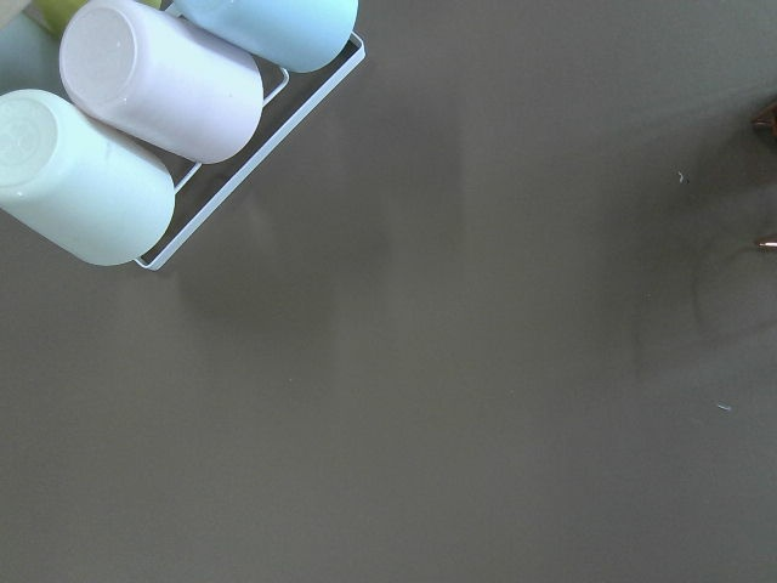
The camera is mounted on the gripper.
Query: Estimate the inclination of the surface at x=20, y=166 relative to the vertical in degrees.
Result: 87
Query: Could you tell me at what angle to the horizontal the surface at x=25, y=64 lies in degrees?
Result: 49
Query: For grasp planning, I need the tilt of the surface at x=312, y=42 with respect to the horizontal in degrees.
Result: 79
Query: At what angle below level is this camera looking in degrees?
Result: 84
